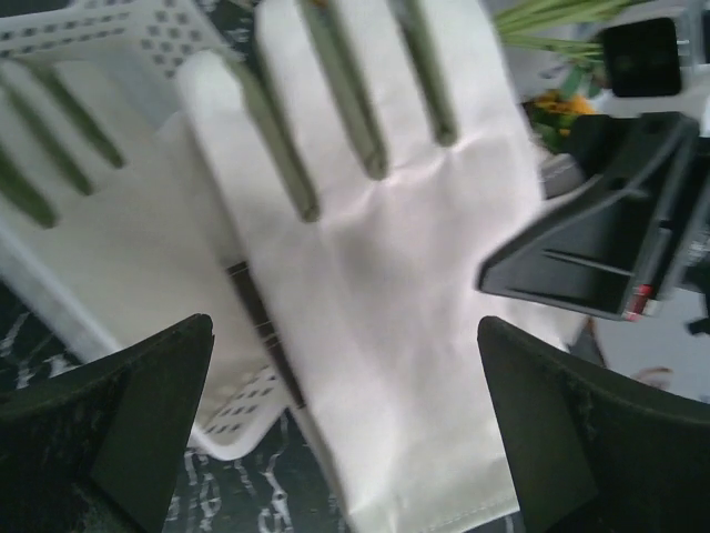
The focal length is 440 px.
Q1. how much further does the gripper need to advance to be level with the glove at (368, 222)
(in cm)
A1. 5.7 cm

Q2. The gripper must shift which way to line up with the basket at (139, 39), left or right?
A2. left

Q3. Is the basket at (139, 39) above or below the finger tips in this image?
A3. above

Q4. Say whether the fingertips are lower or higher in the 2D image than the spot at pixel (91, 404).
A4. higher

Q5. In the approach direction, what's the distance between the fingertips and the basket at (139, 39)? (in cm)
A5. 28.9 cm

